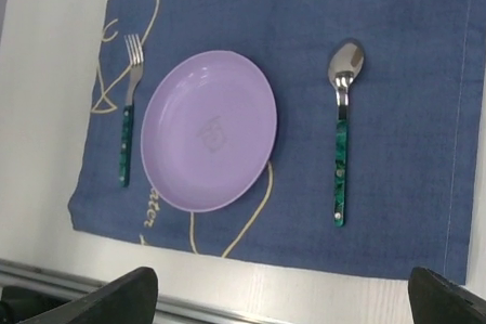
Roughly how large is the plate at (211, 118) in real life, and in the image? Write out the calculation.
Physical size ≈ 19.8 cm
Edge pixels: (208, 52), (208, 210)
Apparent size = 210 - 52 = 158 px
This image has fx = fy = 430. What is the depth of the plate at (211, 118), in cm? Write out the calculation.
Depth = focal length × physical size / apparent size = 430 × 19.8 / 158 = 53.9 cm
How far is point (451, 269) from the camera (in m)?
0.41
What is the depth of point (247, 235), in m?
0.51
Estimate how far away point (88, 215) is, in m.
0.61
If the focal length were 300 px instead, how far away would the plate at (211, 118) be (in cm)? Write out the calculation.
Depth = focal length × physical size / apparent size = 300 × 19.8 / 158 = 37.6 cm
